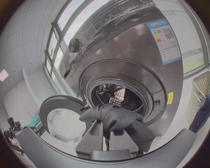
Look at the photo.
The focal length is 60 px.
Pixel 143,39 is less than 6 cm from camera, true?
Nope
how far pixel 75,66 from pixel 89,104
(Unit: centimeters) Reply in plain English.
The straight-line distance between pixel 75,66 and pixel 89,104 is 26.3 cm.
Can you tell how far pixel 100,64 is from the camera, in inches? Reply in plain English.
The camera is separated from pixel 100,64 by 7.4 in.
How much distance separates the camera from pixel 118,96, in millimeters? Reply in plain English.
From the viewpoint of this photo, pixel 118,96 is 600 mm away.
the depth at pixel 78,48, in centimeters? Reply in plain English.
Pixel 78,48 is at a depth of 17.7 cm.
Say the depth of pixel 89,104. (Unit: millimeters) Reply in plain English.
Pixel 89,104 is at a depth of 378 mm.
